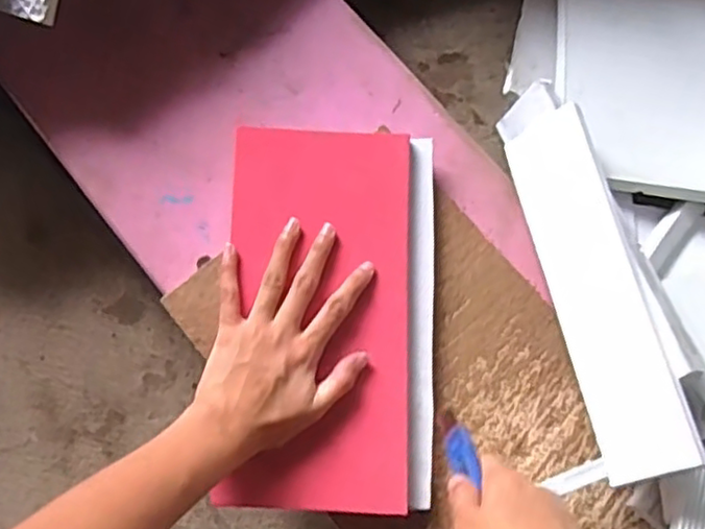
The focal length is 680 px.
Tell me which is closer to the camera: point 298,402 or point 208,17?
point 298,402

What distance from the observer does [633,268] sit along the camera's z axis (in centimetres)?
47.1

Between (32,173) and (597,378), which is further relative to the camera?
(32,173)

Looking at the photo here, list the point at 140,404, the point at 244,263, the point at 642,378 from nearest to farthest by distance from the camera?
1. the point at 642,378
2. the point at 244,263
3. the point at 140,404

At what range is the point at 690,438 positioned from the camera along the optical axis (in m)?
0.425

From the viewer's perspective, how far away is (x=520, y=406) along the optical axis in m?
0.511

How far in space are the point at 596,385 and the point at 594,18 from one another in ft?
1.055

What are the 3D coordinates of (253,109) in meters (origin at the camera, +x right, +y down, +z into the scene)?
(-0.081, -0.128, 0.558)

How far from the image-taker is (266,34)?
22.61 inches

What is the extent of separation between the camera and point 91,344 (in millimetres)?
568

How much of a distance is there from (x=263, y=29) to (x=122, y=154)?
6.27 inches

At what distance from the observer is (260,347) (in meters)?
0.460

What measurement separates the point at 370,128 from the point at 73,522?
367mm

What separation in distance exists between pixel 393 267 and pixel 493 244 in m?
0.092

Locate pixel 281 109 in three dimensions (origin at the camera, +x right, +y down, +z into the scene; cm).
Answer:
(-5.9, -12.8, 56.0)

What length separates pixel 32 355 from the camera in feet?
1.854

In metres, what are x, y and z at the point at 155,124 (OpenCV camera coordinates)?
(-0.162, -0.115, 0.553)

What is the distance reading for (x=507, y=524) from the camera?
0.333 m

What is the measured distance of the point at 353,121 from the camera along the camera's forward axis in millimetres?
559

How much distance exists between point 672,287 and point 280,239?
288mm

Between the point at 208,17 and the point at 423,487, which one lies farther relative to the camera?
the point at 208,17

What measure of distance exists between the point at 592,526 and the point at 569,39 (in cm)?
39.0

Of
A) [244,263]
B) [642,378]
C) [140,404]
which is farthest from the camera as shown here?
[140,404]
